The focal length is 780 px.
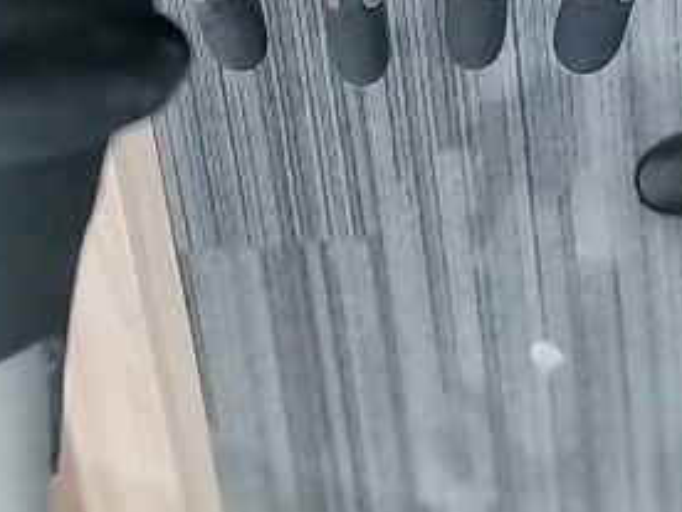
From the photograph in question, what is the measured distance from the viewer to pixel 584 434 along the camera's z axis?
0.638 m

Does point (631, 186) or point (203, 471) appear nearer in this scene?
point (631, 186)

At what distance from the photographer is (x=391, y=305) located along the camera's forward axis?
26.10 inches

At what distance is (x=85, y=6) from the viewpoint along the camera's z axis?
6.3 centimetres

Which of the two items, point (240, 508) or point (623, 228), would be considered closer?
point (623, 228)

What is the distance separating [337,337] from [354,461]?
116 millimetres

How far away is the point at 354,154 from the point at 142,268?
204 mm

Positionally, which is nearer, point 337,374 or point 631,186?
point 631,186

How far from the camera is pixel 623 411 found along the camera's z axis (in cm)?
62.4

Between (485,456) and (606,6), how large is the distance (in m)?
0.562

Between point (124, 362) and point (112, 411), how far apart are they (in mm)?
49

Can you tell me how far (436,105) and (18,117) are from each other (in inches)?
22.51

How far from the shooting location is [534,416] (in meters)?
0.648

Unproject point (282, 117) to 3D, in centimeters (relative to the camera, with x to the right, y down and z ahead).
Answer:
(-4.8, -11.8, 65.2)

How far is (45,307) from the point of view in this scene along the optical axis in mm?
81

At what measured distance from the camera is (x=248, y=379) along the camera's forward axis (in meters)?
0.716

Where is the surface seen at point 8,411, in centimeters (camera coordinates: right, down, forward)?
(-3.5, 1.7, 8.2)

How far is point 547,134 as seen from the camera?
0.594 m

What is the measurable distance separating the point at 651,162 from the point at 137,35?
558 millimetres

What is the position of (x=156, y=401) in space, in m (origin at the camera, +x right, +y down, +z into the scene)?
(-0.159, 0.127, 0.672)

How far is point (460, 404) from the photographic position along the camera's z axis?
66.5 centimetres
